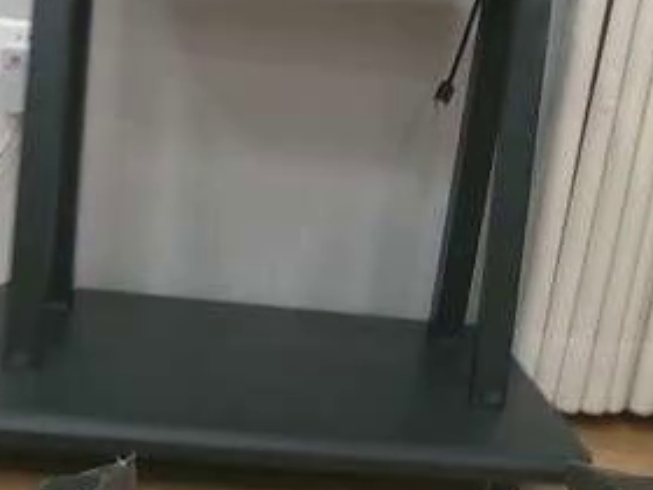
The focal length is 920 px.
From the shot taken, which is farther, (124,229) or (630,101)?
(124,229)

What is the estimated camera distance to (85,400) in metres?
0.933

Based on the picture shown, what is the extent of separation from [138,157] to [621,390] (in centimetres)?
73.7

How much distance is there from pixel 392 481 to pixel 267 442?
0.190 meters

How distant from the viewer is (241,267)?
1324mm

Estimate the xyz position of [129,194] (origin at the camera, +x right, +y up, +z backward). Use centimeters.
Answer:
(-27.9, 7.0, -129.0)

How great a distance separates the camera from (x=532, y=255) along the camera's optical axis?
1208 mm

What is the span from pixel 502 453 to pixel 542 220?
369 mm

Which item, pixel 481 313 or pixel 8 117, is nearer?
pixel 481 313

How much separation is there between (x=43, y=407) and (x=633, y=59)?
31.63 inches

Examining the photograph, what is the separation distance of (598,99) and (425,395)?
43.1 cm

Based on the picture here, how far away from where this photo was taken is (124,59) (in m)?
1.247

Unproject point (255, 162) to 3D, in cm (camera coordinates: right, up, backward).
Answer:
(-10.1, 11.6, -129.2)

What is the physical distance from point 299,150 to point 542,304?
0.395 m

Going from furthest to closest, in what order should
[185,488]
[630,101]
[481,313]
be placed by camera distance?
[630,101] > [481,313] > [185,488]

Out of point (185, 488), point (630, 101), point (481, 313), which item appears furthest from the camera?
point (630, 101)

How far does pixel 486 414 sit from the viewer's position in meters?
1.029

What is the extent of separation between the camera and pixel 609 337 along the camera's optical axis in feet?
3.986

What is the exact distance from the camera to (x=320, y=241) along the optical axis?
4.348 ft

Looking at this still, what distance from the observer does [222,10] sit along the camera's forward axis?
48.77 inches

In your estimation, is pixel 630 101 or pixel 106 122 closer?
pixel 630 101

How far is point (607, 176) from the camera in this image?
1167 millimetres

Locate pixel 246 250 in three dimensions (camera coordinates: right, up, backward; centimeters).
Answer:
(-11.7, -0.9, -131.9)
